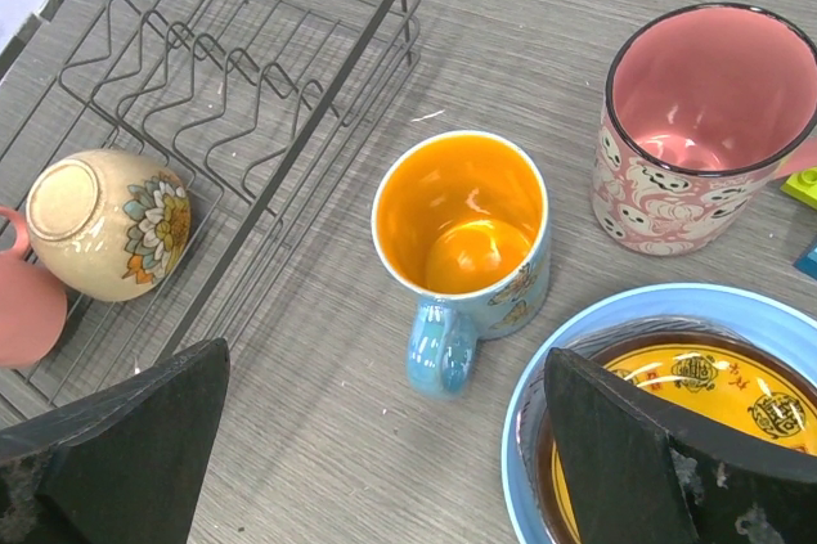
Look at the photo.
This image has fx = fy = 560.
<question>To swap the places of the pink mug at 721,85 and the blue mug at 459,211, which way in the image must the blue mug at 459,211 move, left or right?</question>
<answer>right</answer>
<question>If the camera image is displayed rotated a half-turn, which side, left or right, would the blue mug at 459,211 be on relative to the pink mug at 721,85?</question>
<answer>right</answer>
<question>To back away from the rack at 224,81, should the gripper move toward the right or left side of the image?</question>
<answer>right</answer>
